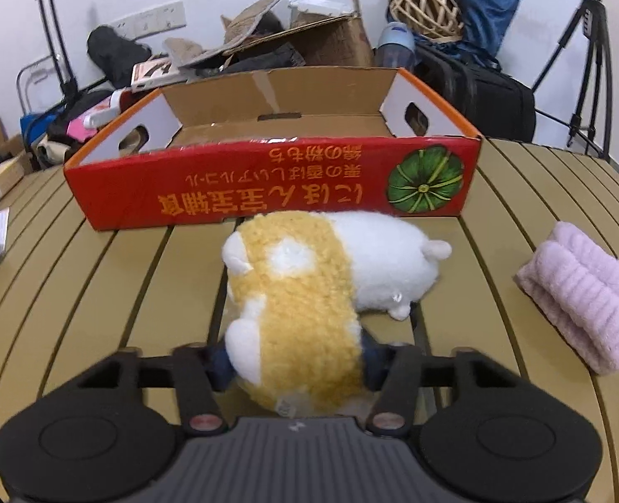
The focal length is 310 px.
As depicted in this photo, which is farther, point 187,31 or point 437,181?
point 187,31

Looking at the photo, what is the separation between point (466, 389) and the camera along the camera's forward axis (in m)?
0.067

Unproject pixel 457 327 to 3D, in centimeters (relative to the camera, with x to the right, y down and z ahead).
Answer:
(8.8, 4.5, 16.8)

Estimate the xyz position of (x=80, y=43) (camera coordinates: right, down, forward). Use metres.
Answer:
(-0.761, -0.709, 0.658)

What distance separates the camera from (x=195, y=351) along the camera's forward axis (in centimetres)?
9.5

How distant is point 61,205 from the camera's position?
298 mm

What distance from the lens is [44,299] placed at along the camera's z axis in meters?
0.191

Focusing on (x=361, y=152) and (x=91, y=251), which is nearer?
(x=361, y=152)

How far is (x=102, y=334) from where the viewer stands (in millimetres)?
170

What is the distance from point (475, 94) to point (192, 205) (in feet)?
1.222

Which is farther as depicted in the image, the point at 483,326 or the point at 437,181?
the point at 437,181

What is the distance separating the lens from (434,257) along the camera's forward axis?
0.157 m

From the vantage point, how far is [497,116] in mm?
511

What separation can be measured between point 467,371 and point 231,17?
3.236ft

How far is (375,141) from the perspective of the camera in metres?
0.191

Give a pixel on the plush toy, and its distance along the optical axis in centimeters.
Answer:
(301, 292), 12.2 centimeters

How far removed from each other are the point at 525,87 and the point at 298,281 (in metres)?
0.721

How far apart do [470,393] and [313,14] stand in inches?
23.50

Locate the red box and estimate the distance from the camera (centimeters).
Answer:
(271,179), 21.1 centimeters
